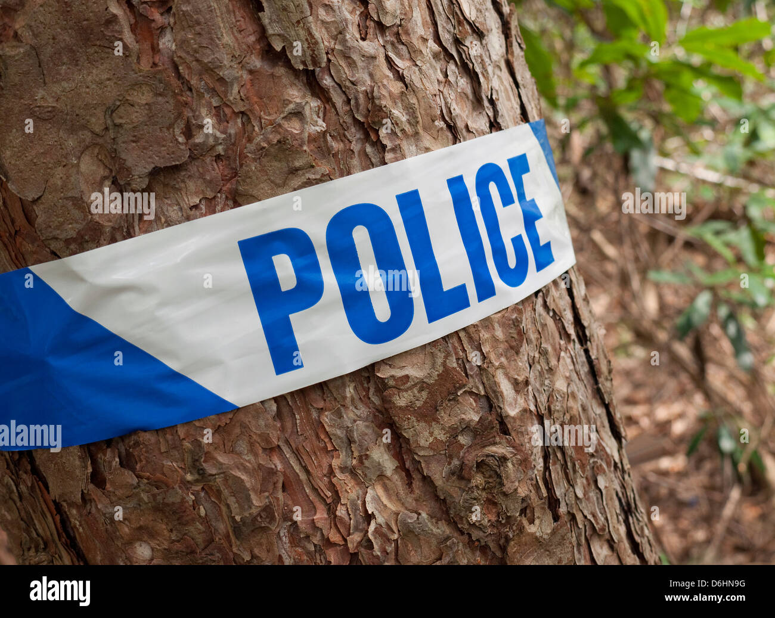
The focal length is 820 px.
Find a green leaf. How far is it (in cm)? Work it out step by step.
Pixel: (728, 34)
Endpoints: (679, 41), (769, 28)
Apparent size = √((769 − 679)² + (41 − 28)²) = 91 px
Real size ≈ 8.0 cm
Distance = focal length × real size ÷ apparent size = 820 × 8.0 ÷ 91 = 72.1 cm
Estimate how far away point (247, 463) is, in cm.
47.7
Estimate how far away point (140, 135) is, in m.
0.453
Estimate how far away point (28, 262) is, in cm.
46.9
